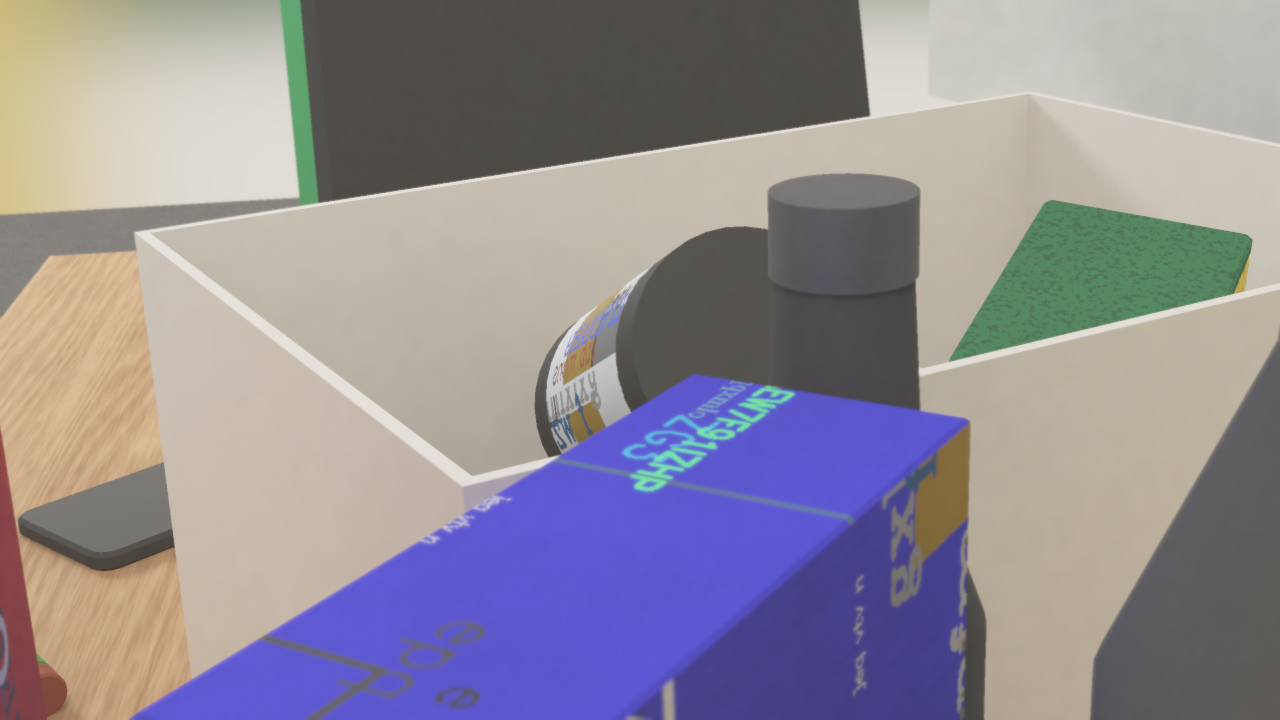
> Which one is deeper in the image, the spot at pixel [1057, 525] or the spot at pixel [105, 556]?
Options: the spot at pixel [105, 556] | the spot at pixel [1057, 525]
the spot at pixel [105, 556]
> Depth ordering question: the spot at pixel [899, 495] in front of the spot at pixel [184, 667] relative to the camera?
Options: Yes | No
Yes
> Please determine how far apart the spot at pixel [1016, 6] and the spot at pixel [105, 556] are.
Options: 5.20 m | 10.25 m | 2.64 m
5.20 m
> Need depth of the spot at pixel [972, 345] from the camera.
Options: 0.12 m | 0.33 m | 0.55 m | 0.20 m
0.55 m
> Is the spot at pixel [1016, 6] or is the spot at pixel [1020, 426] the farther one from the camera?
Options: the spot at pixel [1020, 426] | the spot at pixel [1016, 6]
the spot at pixel [1016, 6]
